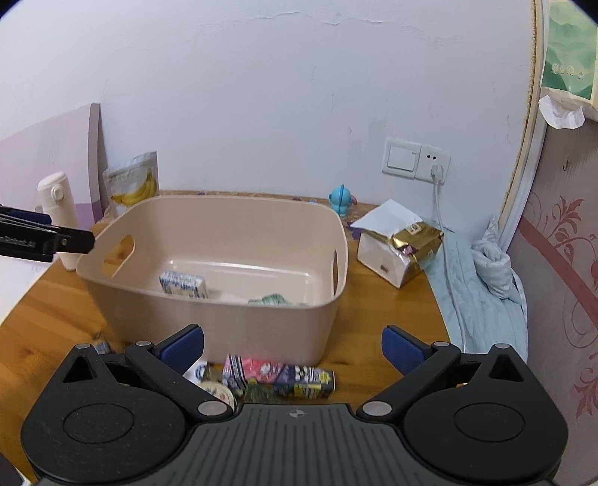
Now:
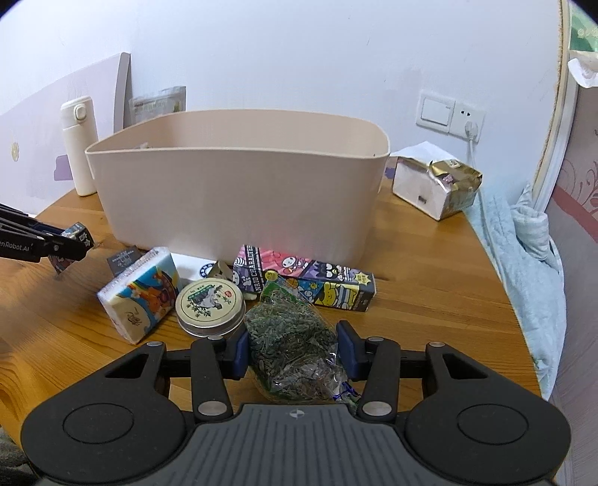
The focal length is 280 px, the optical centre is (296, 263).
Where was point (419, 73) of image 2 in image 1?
[385, 121]
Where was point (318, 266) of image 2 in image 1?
[289, 370]
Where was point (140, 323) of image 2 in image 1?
hidden
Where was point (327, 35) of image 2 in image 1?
[294, 87]
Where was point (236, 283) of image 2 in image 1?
[225, 385]
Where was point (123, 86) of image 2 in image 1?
[95, 139]
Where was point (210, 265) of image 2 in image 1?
[203, 368]
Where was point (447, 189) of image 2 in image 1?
[406, 261]
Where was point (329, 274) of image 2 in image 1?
[297, 377]
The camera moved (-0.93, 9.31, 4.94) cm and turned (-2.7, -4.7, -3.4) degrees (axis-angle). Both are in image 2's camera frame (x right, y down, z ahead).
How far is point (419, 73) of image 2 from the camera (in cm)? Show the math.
In image 1: (385, 121)
Lens distortion: too large to triangulate
Estimated depth ≈ 48.6 cm
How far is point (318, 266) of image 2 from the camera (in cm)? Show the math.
In image 1: (289, 370)
Lens distortion: too large to triangulate
Estimated depth ≈ 22.4 cm
